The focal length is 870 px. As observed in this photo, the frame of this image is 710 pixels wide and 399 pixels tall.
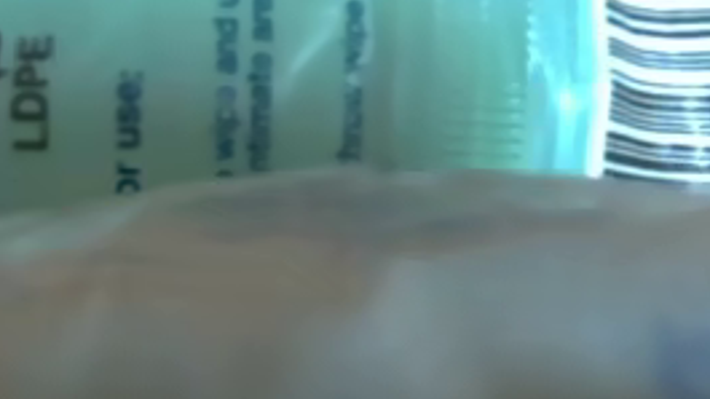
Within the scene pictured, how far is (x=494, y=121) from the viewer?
0.505 feet

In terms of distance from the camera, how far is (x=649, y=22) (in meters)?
0.163

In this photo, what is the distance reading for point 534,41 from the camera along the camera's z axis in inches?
6.12

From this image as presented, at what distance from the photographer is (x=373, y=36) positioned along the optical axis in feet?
0.494

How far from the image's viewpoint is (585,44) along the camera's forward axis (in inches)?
6.23

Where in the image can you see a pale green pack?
[306,41]

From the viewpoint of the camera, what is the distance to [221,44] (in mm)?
148

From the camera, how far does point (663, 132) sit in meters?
0.164
